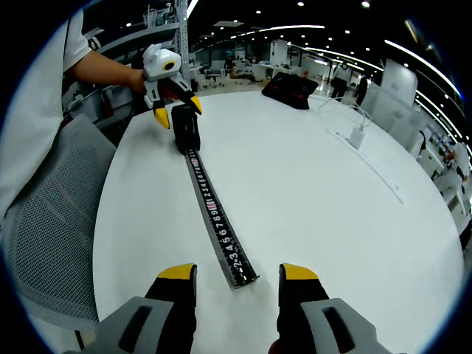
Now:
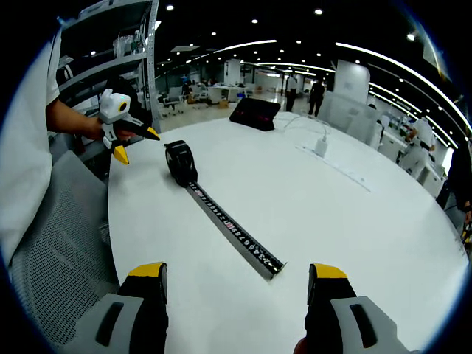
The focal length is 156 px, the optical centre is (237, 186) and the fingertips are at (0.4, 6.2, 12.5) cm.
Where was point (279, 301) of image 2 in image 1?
[244, 315]
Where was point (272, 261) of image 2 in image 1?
[244, 266]
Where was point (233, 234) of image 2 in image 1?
[210, 218]
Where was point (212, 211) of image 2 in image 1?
[199, 185]
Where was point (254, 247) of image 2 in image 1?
[229, 241]
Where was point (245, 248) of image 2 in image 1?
[216, 239]
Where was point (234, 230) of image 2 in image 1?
[214, 213]
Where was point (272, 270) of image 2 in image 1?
[239, 278]
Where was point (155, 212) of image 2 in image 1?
[147, 177]
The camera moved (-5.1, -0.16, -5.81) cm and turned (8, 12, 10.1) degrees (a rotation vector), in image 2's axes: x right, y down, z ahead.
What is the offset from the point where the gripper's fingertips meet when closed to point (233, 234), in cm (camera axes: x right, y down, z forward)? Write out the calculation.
Same point in image 1: (210, 218)
Lens distortion: small
Corrected for the turn = (210, 218) rotated by (-8, -12, -10.1) degrees = (182, 252)
Disparity in x = 182 - 233 = -51 px
Pixels from centre = 182 - 237 = -55 px
Depth = (focal length * move right - pixels from centre * move ahead) / disparity = (156 * (-5.1) - (-55) * (-5.81)) / (-51) = (-795.6 - 319.55) / (-51) = -1115.15 / (-51) = 21.9 cm
Right of the camera: about -0.6 cm
Down from the camera: about 7.0 cm
Offset = (right, down, depth) - fingertips = (-0.6, 7.0, 21.9) - (0.4, 6.2, 12.5) = (-1.0, 0.8, 9.4) cm
Between the fingers? no
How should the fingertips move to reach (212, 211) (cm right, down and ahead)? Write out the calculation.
Same point in image 1: (199, 185)
Lens distortion: small
Corrected for the turn = (199, 185) rotated by (-8, -12, -10.1) degrees = (164, 218)
Disparity in x = 164 - 212 = -48 px
Pixels from centre = 164 - 237 = -73 px
Depth = (focal length * move right - pixels from centre * move ahead) / disparity = (156 * (-5.1) - (-73) * (-5.81)) / (-48) = (-795.6 - 424.13) / (-48) = -1219.73 / (-48) = 25.4 cm
Right of the camera = (x - centre x) * depth / focal length = (212 - 237) * 25.4 / 156 = -4.1 cm
Down from the camera = (y - centre y) * depth / focal length = (211 - 186) * 25.4 / 156 = 4.1 cm
Offset = (right, down, depth) - fingertips = (-4.1, 4.1, 25.4) - (0.4, 6.2, 12.5) = (-4.5, -2.1, 12.9) cm
Between the fingers? no
